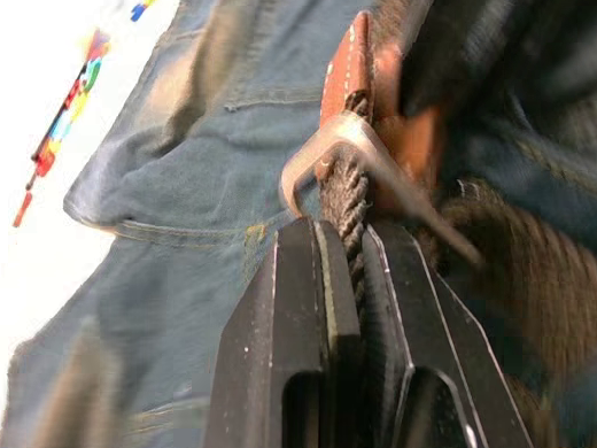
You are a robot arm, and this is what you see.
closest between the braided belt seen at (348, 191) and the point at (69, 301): The braided belt seen at (348, 191)
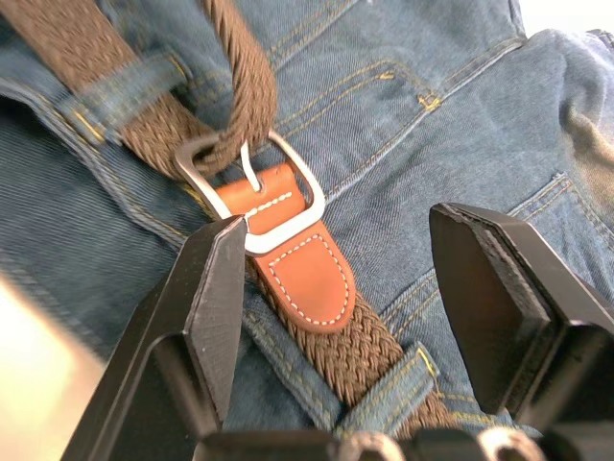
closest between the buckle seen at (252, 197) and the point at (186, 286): The point at (186, 286)
